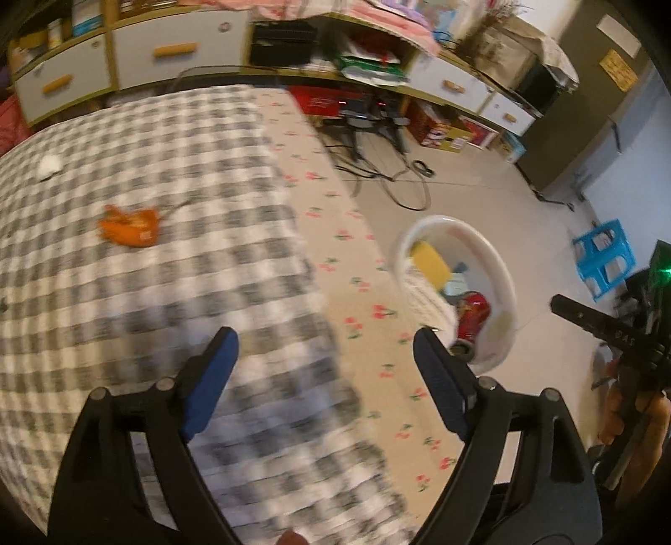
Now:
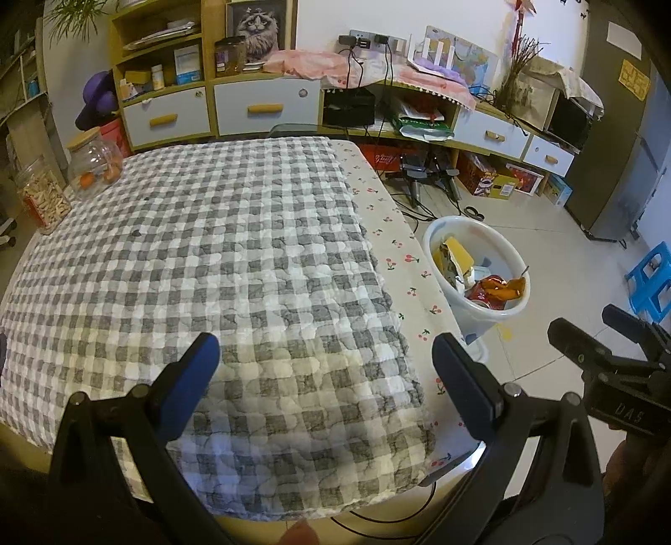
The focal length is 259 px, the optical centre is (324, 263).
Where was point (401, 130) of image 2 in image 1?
[345, 71]
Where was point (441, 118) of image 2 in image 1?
[395, 60]
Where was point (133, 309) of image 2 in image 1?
[39, 440]
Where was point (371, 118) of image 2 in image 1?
[309, 56]
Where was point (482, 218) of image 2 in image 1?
[432, 174]
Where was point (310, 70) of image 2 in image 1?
[236, 0]
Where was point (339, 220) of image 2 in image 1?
[266, 253]
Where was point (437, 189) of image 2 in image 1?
[382, 138]
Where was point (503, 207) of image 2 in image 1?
[454, 162]
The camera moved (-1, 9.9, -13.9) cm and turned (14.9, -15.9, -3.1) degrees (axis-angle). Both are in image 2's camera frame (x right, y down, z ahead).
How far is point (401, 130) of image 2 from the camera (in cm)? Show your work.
In image 1: (345, 71)
Lens distortion: too large to triangulate
Estimated depth ~ 83.9 cm
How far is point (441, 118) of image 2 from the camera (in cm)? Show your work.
In image 1: (395, 60)
Lens distortion: too large to triangulate
Estimated depth ~ 84.8 cm
